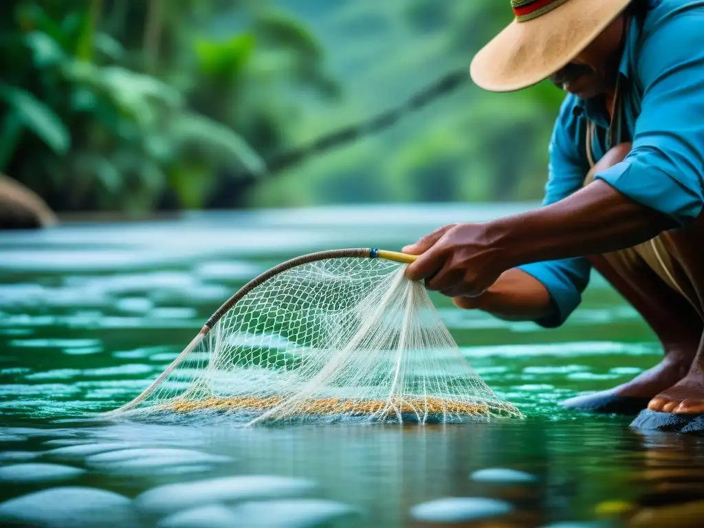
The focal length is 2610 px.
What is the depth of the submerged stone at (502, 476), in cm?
333.7
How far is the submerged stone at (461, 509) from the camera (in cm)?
315.5
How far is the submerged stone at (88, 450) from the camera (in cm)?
349.2
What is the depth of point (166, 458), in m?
3.431
